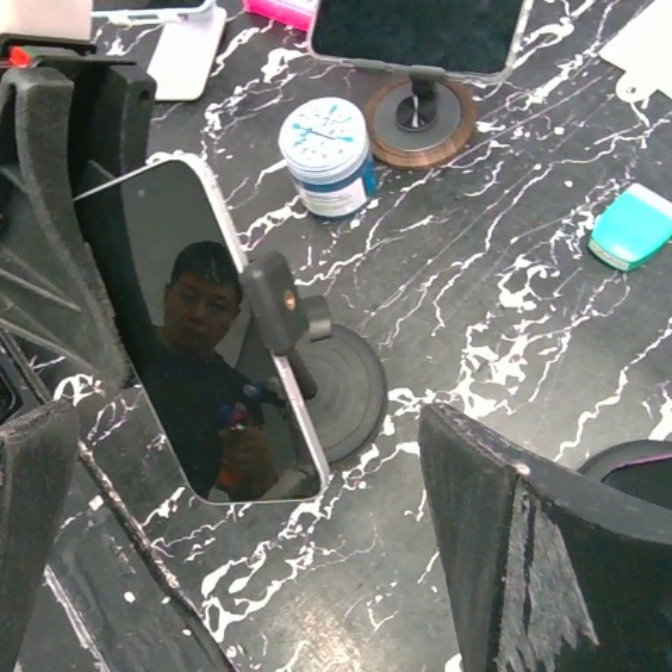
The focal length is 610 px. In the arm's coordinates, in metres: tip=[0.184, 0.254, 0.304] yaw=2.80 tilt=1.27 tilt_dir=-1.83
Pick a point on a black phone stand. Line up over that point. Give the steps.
Black phone stand: at (335, 363)
Going straight down, the gripper lands at: (330, 482)
Error right in the picture ≈ -0.025 m
Error up in the picture ≈ 0.114 m
Picture right, in the arm's axes = (cos(yaw), sin(yaw)) = (cos(2.80), sin(2.80)) = (-0.942, 0.335)
Picture up, in the arm's axes = (-sin(yaw), cos(yaw)) = (-0.335, -0.942)
Move = error right · picture right + error up · picture up = -0.025 · (-0.942, 0.335) + 0.114 · (-0.335, -0.942) = (-0.015, -0.116) m
New position = tip + move = (0.184, 0.254) + (-0.015, -0.116) = (0.169, 0.138) m
Length of the move = √((-0.015)² + (-0.116)²) = 0.117 m
Already lined up (within 0.02 m)? 0.117 ≥ 0.02, so no
